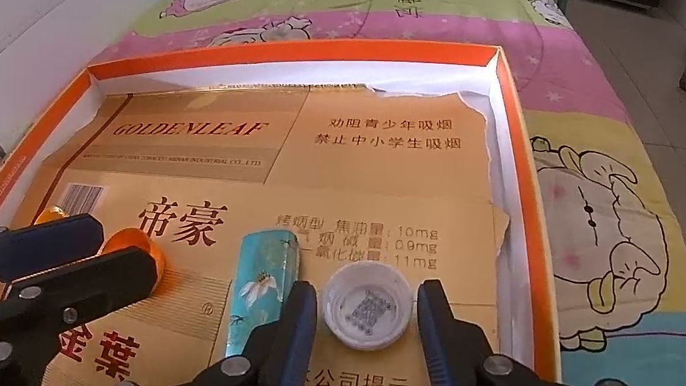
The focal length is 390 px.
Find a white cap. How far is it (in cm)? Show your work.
Position in the image: (369, 314)
Endpoints: (363, 350), (370, 260)
Size in pixels = sqrt((370 - 363)^2 + (350 - 260)^2) = 90 px
True size ≈ 3.1 cm
Distance = focal length * true size / size in pixels = 390 * 3.1 / 90 = 13.4 cm
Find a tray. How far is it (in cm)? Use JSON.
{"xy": [526, 205], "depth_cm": 13.5}
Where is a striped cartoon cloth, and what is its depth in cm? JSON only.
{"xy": [374, 4], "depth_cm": 32.3}
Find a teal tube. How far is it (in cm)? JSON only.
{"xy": [262, 291], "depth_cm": 12.8}
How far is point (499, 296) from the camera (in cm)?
13.6
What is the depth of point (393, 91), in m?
0.222
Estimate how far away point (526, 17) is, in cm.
30.0
